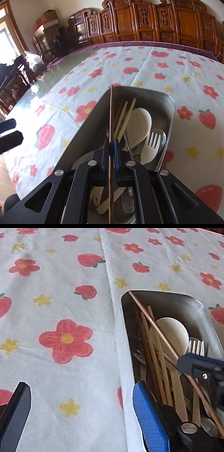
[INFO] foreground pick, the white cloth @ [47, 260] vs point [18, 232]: white cloth @ [47, 260]
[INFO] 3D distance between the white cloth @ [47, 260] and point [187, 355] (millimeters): 309
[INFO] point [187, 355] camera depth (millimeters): 214
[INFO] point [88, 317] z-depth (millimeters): 310
